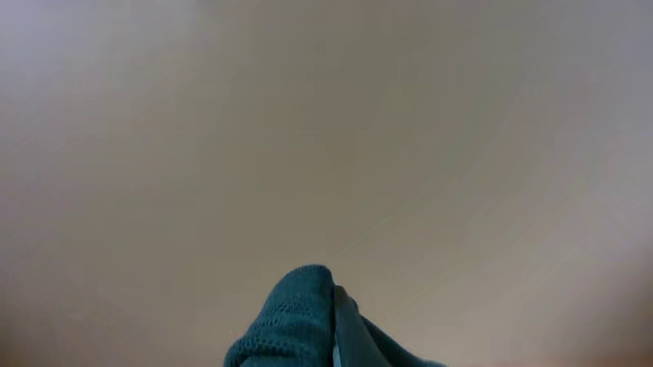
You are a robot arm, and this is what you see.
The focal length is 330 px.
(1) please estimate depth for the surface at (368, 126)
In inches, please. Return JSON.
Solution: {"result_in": 17.7}
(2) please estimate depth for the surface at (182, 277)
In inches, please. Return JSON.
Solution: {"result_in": 21.0}
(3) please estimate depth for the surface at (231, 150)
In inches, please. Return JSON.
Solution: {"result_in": 18.0}
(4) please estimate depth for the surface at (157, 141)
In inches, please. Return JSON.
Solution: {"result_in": 17.8}
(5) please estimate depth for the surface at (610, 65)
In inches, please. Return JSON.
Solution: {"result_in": 16.8}
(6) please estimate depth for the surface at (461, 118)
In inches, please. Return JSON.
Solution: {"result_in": 17.7}
